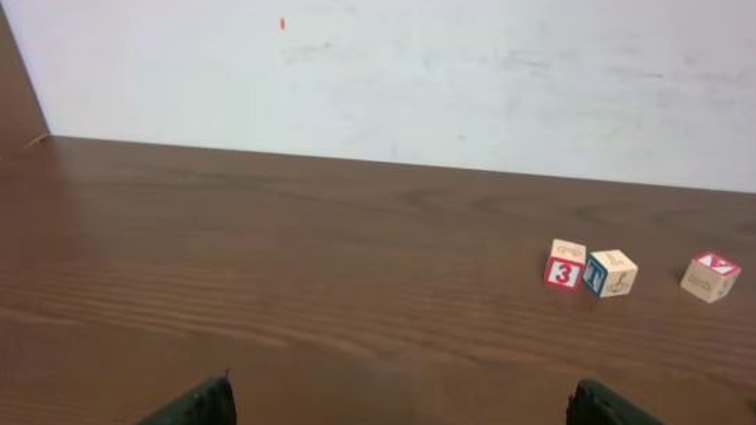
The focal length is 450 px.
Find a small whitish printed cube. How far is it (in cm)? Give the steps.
Pixel: (611, 269)
Edge pixels: (608, 250), (612, 294)
Apparent size = sqrt((612 - 608)^2 + (294 - 250)^2) = 44 px
Actual size ≈ 3.8 cm
Depth = focal length * actual size / apparent size = 450 * 3.8 / 44 = 38.9 cm
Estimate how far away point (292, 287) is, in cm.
38.1
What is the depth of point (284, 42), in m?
0.536
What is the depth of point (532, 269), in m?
0.419
